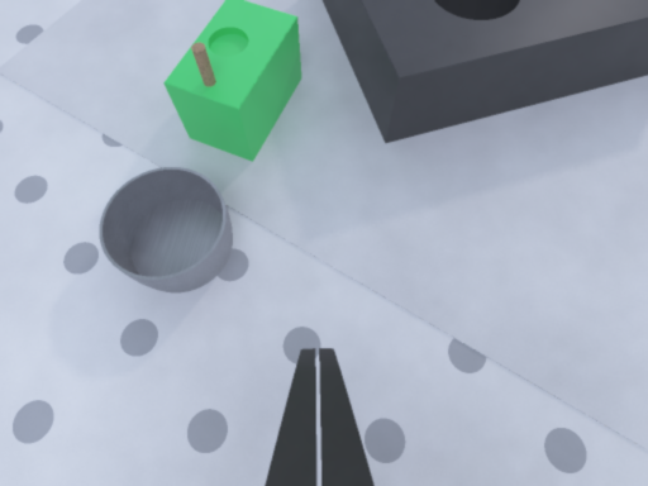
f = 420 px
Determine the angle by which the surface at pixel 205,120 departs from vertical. ~0°
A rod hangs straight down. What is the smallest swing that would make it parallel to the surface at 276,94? ~0°
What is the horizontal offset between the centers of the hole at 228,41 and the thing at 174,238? ~94 millimeters
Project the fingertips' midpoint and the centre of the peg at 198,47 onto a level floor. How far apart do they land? ~137 millimeters
